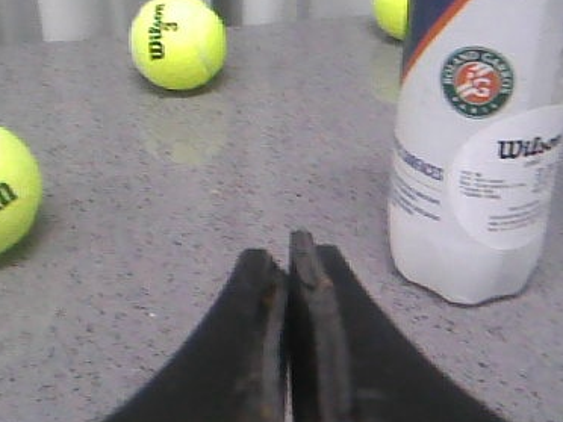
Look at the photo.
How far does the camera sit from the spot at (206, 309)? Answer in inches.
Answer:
13.7 inches
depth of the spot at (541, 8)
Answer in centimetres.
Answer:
26.8 centimetres
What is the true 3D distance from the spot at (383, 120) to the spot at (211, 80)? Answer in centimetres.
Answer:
13.7 centimetres
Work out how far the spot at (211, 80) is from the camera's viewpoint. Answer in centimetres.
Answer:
55.1 centimetres
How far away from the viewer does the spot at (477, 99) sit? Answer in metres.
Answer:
0.292 metres
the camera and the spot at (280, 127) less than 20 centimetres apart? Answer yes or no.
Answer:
no
